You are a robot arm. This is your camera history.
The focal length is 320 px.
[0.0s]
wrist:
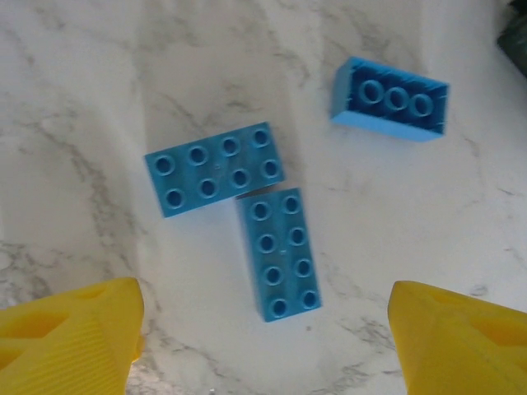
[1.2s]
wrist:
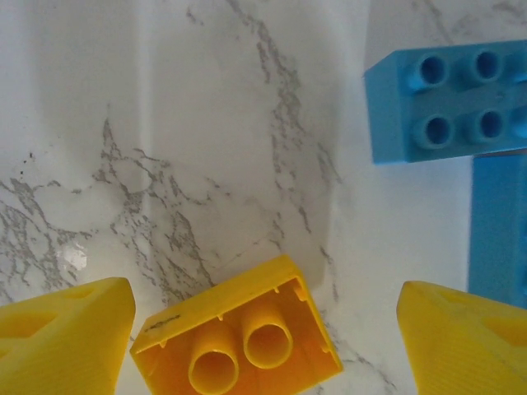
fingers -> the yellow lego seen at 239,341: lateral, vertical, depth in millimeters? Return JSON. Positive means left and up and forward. {"left_mm": 7, "up_mm": -8, "forward_mm": -10}
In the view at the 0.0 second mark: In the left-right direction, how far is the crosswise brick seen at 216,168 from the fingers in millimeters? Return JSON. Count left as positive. {"left_mm": 24}
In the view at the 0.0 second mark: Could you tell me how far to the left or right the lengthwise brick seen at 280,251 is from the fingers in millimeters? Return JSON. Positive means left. {"left_mm": -7}
